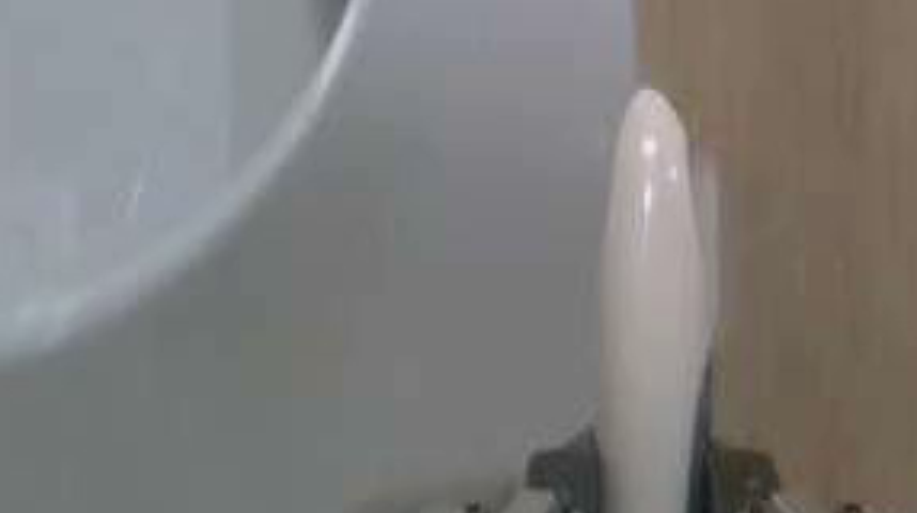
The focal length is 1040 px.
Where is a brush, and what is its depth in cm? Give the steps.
Pixel: (655, 335)
Opposite edges: (602, 345), (711, 347)
Apparent size = sqrt((711 - 602)^2 + (347 - 345)^2) = 109 px
True size: about 2.1 cm
Distance from the camera = focal length * true size / apparent size = 1040 * 2.1 / 109 = 20.0 cm
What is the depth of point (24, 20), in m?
0.290
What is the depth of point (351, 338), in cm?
24.8
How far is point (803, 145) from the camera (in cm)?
69.5
